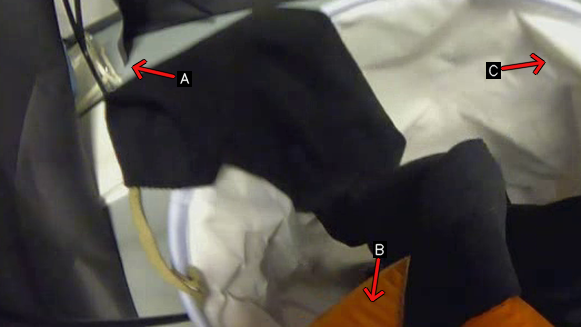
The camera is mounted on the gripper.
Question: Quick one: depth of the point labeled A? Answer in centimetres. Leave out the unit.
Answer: 83.7

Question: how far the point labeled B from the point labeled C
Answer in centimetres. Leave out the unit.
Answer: 26.5

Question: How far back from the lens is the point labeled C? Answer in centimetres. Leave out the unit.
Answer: 23.3

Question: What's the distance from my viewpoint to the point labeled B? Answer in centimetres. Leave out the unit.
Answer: 12.1

